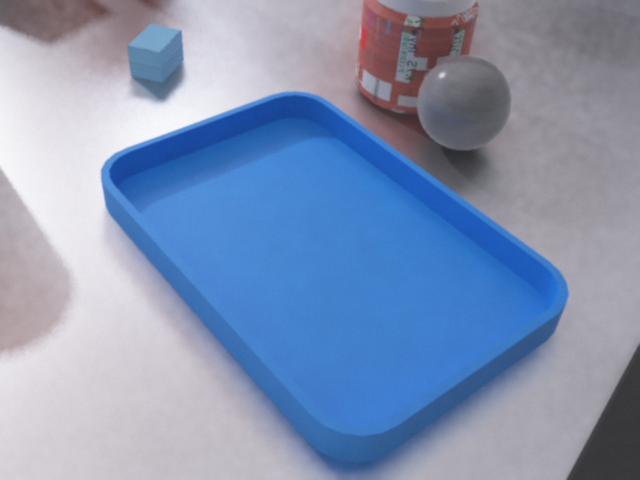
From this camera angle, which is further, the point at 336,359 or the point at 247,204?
the point at 247,204

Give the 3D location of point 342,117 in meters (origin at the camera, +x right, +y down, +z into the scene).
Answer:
(0.016, -0.087, 0.537)

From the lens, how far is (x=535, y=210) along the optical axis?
50.9cm

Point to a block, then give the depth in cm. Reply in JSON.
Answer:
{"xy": [155, 53], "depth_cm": 58.0}

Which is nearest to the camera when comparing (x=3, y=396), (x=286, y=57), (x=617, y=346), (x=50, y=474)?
(x=50, y=474)

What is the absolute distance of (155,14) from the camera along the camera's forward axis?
2.238 feet

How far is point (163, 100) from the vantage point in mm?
580

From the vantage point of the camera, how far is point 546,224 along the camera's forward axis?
19.64 inches

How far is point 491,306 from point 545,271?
3.7 centimetres

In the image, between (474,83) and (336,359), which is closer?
(336,359)

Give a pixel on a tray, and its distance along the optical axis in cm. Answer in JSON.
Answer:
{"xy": [333, 268], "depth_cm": 45.2}

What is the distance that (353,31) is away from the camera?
0.68 metres

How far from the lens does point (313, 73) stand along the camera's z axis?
623mm

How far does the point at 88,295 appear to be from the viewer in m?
0.43

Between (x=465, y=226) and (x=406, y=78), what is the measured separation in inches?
5.54

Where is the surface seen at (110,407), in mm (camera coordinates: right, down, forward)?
(-104, 83, 375)

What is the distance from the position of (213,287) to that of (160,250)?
0.120 feet

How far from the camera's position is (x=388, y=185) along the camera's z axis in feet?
1.69

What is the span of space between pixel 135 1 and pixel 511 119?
36.0cm
